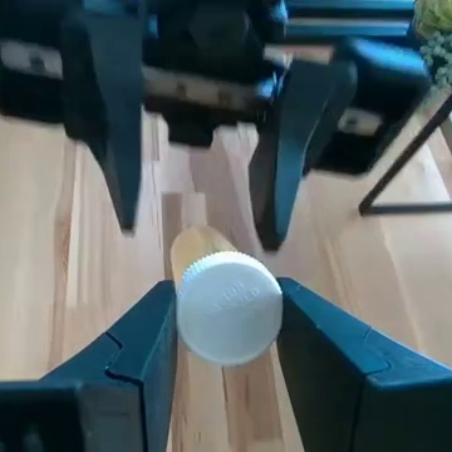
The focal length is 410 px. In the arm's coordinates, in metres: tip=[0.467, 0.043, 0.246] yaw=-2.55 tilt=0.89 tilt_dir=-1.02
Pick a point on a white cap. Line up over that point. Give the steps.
White cap: pixel (227, 289)
Where the gripper would land: (230, 295)
Error right in the picture ≈ -0.003 m
Error up in the picture ≈ -0.004 m
Picture right, in the arm's axes = (cos(yaw), sin(yaw)) = (cos(-2.55), sin(-2.55)) = (-0.830, -0.558)
Picture up, in the arm's axes = (-sin(yaw), cos(yaw)) = (0.558, -0.830)
Move = error right × picture right + error up × picture up = -0.003 × (-0.830, -0.558) + (-0.004) × (0.558, -0.830) = (0.000, 0.005) m
Goal = tip + move = (0.467, 0.043) + (0.000, 0.005) = (0.467, 0.048) m
Distance to move = √(0.000² + 0.005²) = 0.005 m
Lined up before the move (within 0.02 m)? 0.005 < 0.02, so yes
